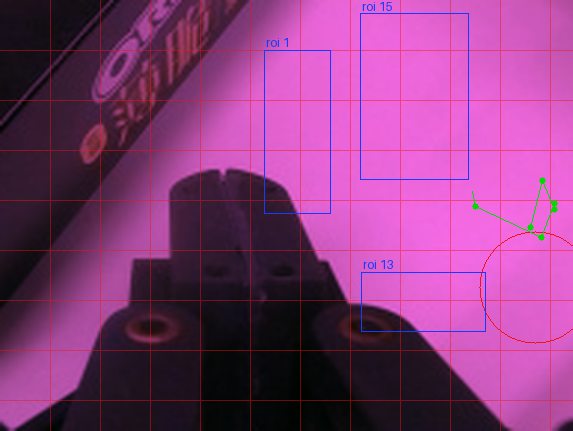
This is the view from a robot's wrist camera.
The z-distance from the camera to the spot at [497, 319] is 158 millimeters.
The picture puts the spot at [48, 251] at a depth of 145 millimeters.
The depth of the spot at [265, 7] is 178 millimeters.
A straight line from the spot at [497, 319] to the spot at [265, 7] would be 98 millimeters long.
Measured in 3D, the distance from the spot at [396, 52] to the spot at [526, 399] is 90 millimeters.
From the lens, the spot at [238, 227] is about 91 millimeters away.
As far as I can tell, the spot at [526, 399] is 152 millimeters from the camera.
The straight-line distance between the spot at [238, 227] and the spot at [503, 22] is 128 millimeters.
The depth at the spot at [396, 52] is 179 millimeters.
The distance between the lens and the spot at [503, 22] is 187 millimeters.
